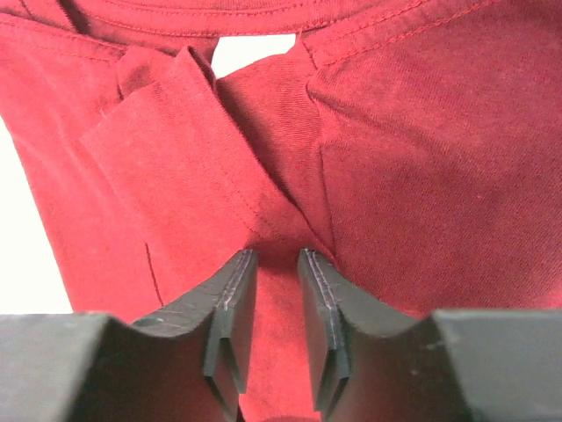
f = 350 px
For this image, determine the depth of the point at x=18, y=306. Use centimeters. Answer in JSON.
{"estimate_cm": 24.9}
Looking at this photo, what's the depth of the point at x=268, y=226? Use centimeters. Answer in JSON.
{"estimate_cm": 13.7}
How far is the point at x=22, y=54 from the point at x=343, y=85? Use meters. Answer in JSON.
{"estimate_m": 0.152}
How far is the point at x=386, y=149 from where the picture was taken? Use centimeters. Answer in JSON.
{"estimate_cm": 11.7}
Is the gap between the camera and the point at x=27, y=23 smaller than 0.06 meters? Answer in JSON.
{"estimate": false}
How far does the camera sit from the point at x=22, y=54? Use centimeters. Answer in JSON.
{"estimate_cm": 16.0}
